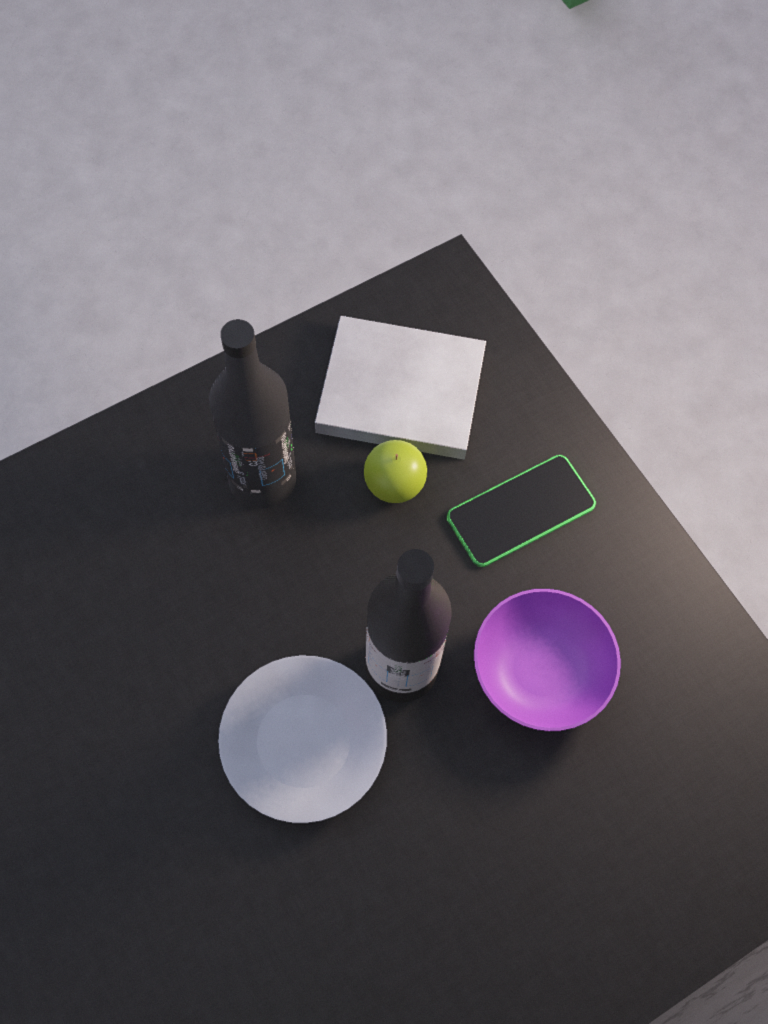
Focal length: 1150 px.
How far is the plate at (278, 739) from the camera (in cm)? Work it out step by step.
True size ~ 16.7 cm
Opposite edges: (219, 739), (386, 739)
Size in the image = 386 - 219 = 167 px
Distance from the camera = focal length * true size / size in the image = 1150 * 16.7 / 167 = 115.0 cm
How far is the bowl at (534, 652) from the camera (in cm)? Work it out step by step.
True size ~ 14.9 cm
Opposite edges: (481, 626), (613, 692)
Size in the image = sqrt((613 - 481)**2 + (692 - 626)**2) = 148 px
Distance from the camera = focal length * true size / size in the image = 1150 * 14.9 / 148 = 115.8 cm
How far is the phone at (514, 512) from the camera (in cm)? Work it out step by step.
True size ~ 15.6 cm
Opposite edges: (461, 541), (580, 479)
Size in the image = sqrt((580 - 461)**2 + (541 - 479)**2) = 134 px
Distance from the camera = focal length * true size / size in the image = 1150 * 15.6 / 134 = 133.9 cm
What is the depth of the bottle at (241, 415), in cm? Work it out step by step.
True size ~ 7.4 cm
Opposite edges: (214, 422), (288, 404)
Size in the image = sqrt((288 - 214)**2 + (422 - 404)**2) = 76 px
Distance from the camera = focal length * true size / size in the image = 1150 * 7.4 / 76 = 112.0 cm
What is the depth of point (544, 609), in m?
1.218
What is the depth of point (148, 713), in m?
1.184
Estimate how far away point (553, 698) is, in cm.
119.6
